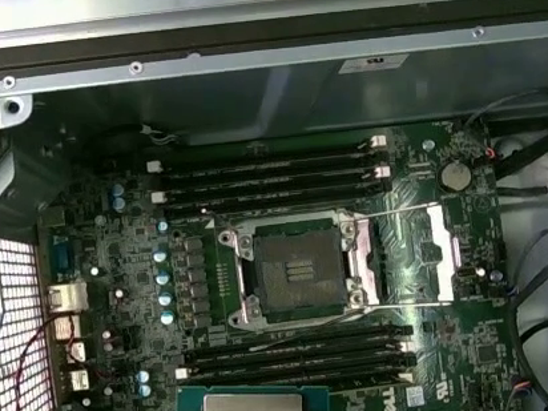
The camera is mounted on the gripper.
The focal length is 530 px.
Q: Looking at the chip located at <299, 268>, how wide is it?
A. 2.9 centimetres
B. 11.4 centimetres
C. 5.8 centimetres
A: C
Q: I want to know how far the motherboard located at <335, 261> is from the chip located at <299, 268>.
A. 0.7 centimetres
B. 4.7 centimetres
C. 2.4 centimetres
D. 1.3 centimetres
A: C
